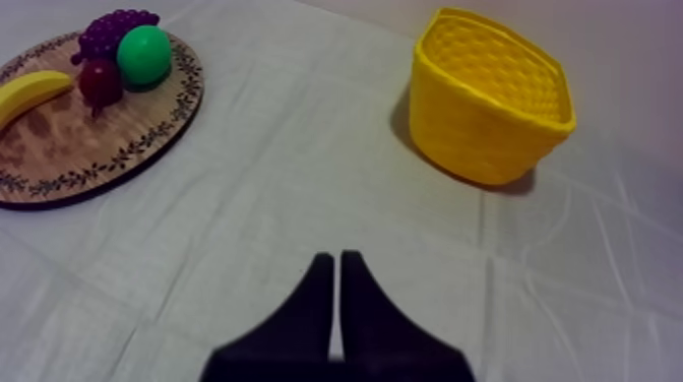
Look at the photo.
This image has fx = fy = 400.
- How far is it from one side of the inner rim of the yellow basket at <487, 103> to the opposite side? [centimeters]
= 21.2
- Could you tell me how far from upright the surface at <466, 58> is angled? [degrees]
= 4
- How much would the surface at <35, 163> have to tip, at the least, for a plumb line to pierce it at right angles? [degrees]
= 6
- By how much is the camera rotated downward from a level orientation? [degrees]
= 48
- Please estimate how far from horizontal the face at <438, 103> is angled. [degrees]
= 77
